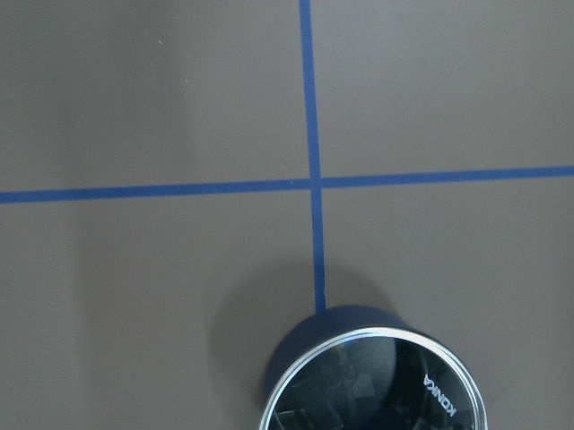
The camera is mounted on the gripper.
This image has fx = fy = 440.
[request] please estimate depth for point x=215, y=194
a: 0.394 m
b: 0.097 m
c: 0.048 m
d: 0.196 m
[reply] a
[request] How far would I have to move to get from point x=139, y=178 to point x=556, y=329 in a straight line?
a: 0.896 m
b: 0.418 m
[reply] b
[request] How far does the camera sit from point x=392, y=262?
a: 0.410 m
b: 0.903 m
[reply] a
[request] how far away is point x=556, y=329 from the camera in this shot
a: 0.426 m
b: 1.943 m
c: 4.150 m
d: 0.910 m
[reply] a
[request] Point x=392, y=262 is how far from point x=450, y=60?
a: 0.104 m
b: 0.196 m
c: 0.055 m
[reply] b
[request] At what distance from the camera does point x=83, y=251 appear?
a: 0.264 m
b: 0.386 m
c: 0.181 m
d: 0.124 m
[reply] b
